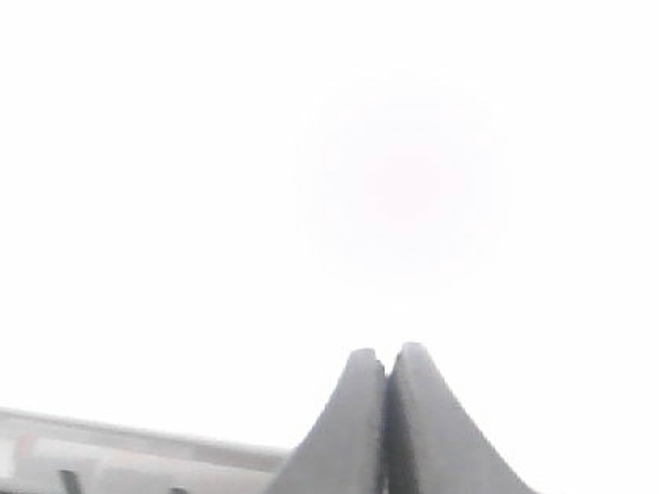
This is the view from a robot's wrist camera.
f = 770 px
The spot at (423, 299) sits 24.6 centimeters from the camera.
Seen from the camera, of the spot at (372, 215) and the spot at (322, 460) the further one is the spot at (372, 215).
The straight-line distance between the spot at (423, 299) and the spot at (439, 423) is 15.6 centimeters.
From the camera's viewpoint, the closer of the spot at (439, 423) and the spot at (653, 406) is the spot at (439, 423).
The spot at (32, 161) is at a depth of 25.1 centimeters.
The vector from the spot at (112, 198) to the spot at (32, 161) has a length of 2.7 centimeters.
